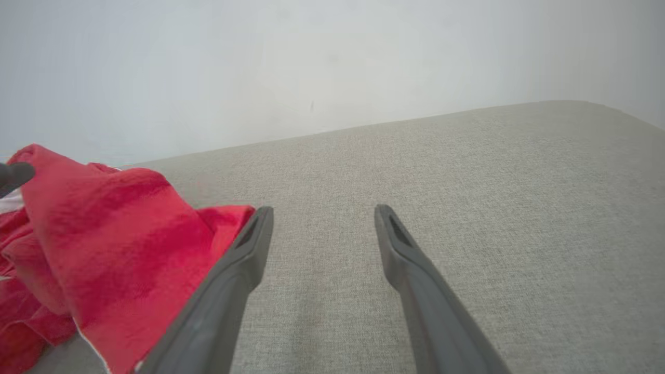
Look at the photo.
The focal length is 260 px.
Input: Please compute the straight-line distance between the point at 185,24 and the point at 573,13. Give it in centimeters.
Output: 66.3 cm
Input: Could you tell me how far apart the point at 358,173 and the point at 521,150 really are in centimeters?
Output: 16.1 cm
Input: Can you tell how far the point at 185,24 is from the camera in centimeters?
Output: 44.7 cm
Input: Tell me which of the point at 358,173 and the point at 576,32 sits nearer to the lens.
Output: the point at 358,173
Input: Estimate how far from the lens the point at 573,13 is. Give it in centimeters.
Output: 39.6 cm
Input: Next, the distance between the point at 134,120 and the point at 576,32. Give it in centimeters.
Output: 87.0 cm
